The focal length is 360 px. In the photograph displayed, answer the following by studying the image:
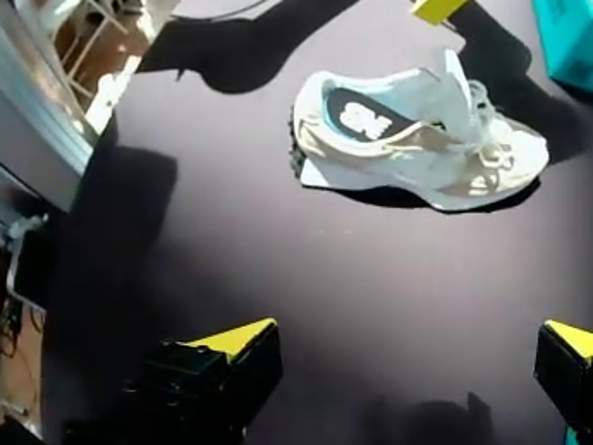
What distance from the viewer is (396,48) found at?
46.1cm

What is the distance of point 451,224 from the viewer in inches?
14.64

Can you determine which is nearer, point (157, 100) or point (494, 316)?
point (494, 316)

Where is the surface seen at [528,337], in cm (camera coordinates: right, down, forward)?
(23.9, 13.2, 31.8)

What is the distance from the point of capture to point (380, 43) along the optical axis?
0.467 m

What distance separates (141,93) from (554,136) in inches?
23.40

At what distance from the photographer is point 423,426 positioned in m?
0.308

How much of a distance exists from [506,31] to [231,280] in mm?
557

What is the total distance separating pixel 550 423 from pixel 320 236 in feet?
1.096

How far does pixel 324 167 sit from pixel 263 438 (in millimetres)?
294

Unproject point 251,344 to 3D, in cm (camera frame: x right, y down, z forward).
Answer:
(-1.5, 3.5, 10.1)

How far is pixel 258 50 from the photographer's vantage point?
1.581 ft

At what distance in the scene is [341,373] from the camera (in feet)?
1.104

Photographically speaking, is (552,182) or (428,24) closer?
(552,182)

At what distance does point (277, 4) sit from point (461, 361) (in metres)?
0.571

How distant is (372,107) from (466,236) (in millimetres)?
174

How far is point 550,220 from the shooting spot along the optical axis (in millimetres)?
355

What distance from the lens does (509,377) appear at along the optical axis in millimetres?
309

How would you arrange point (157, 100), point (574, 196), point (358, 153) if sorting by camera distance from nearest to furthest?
point (358, 153)
point (574, 196)
point (157, 100)

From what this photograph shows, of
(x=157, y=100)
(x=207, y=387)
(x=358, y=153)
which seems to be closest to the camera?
(x=207, y=387)

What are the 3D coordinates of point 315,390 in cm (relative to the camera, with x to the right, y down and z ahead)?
(0.9, 16.6, 33.4)

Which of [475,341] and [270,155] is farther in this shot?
[270,155]

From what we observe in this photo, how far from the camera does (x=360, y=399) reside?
32.6cm
